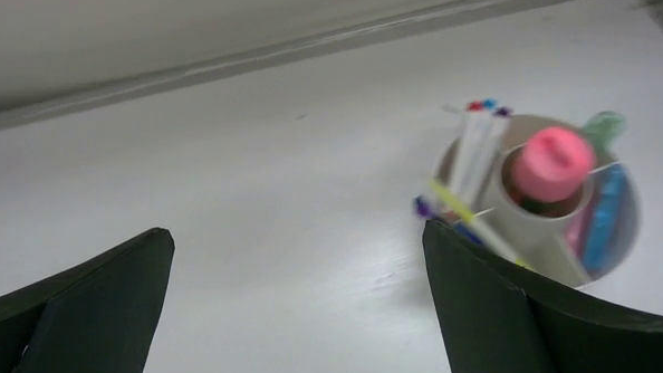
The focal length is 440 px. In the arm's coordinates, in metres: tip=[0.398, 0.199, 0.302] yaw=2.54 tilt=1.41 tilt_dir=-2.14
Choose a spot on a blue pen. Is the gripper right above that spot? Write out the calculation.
Blue pen: at (604, 218)
Where the gripper would land: (360, 356)
Gap right in the picture ≈ 0.189 m
Gap up in the picture ≈ 0.075 m
Picture right, in the arm's axes = (cos(yaw), sin(yaw)) = (cos(2.54), sin(2.54)) = (-0.824, 0.566)
Picture up, in the arm's axes = (-sin(yaw), cos(yaw)) = (-0.566, -0.824)
Move = gap right * picture right + gap up * picture up = 0.189 * (-0.824, 0.566) + 0.075 * (-0.566, -0.824) = (-0.198, 0.045) m
Target = tip + move = (0.398, 0.199) + (-0.198, 0.045) = (0.200, 0.244) m
Distance to move = sqrt((-0.198)^2 + 0.045^2) = 0.203 m
Lined up (within 0.02 m)? 0.203 >= 0.02, so no
